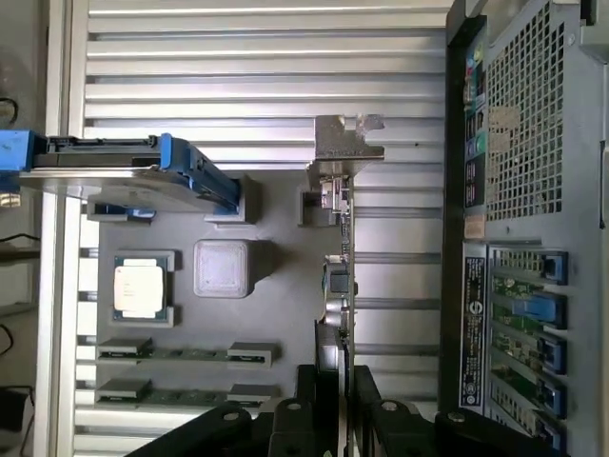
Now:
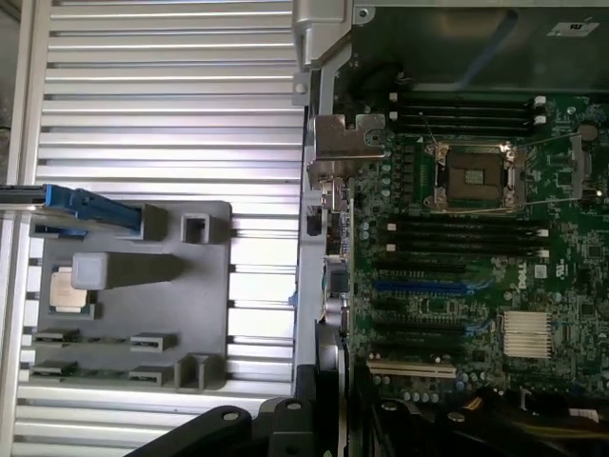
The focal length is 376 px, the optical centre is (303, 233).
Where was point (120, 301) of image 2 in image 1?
[204, 302]
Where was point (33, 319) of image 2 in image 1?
[90, 326]
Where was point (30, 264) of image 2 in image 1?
[81, 255]
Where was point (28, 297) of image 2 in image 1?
[80, 298]
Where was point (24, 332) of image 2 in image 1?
[78, 343]
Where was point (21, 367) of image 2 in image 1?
[77, 387]
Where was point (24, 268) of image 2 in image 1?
[74, 261]
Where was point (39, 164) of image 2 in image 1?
[85, 125]
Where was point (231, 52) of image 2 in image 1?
out of view
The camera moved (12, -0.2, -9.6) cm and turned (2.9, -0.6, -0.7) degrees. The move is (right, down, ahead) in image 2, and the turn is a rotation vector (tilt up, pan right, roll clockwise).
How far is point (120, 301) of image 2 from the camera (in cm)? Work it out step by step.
Same point in image 1: (204, 302)
Lens distortion: small
With the camera's turn undone = (204, 302) rotated by (-2.9, 0.6, 0.7) degrees = (206, 320)
Disparity in x = 206 − 120 = 86 px
Pixels from centre = 206 − 303 = -97 px
Depth = (focal length × move right − pixels from centre × move ahead) / disparity = (376 × 12 − (-97) × (-9.6)) / 86 = (4512 − 931.2) / 86 = 3580.8 / 86 = 41.6 cm
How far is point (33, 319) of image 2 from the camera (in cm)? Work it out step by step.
Same point in image 1: (90, 326)
Lens distortion: small
With the camera's turn undone = (90, 326) rotated by (-2.9, 0.6, 0.7) degrees = (91, 343)
Disparity in x = 91 − 33 = 58 px
Pixels from centre = 91 − 303 = -212 px
Depth = (focal length × move right − pixels from centre × move ahead) / disparity = (376 × 12 − (-212) × (-9.6)) / 58 = (4512 − 2035.2) / 58 = 2476.8 / 58 = 42.7 cm
